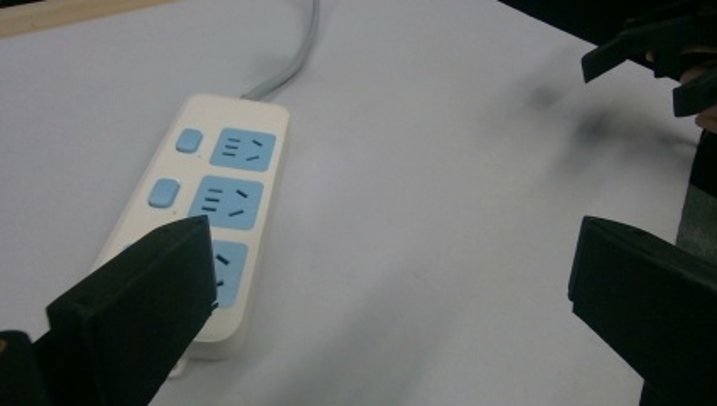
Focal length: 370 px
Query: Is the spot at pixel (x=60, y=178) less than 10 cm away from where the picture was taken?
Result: no
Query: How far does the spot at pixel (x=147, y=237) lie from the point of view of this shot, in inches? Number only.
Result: 2.9
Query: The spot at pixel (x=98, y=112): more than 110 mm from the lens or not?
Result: yes
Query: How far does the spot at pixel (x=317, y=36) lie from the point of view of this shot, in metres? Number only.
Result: 0.383
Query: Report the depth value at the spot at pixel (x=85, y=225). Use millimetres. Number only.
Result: 208
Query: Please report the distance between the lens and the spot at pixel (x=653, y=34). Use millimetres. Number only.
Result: 295
